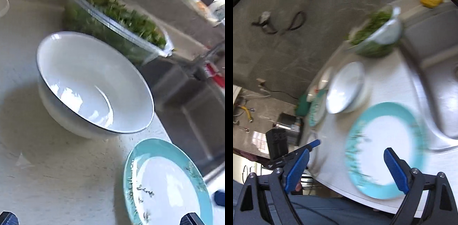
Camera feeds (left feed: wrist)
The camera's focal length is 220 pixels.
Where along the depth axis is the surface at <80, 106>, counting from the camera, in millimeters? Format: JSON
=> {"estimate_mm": 279}
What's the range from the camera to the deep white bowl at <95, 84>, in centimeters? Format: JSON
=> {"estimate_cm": 32.1}
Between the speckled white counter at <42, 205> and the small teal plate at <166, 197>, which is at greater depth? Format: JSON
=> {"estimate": "small teal plate"}
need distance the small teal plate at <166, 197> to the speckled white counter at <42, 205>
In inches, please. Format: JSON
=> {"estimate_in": 6.9}
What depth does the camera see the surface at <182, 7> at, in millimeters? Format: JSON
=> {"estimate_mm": 665}
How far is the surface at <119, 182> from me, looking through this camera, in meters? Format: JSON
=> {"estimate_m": 0.245}
